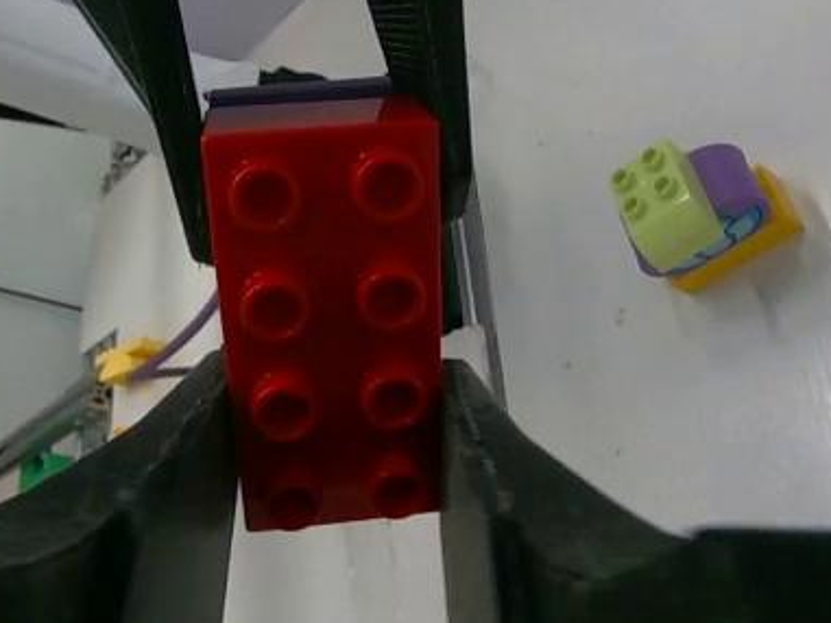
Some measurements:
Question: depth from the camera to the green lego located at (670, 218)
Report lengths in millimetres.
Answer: 358 millimetres

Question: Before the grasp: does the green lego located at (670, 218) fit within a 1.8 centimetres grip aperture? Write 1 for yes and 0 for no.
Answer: 0

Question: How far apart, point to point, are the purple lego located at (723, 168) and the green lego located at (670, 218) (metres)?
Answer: 0.038 metres

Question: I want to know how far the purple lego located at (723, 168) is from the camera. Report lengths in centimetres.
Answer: 37.0 centimetres

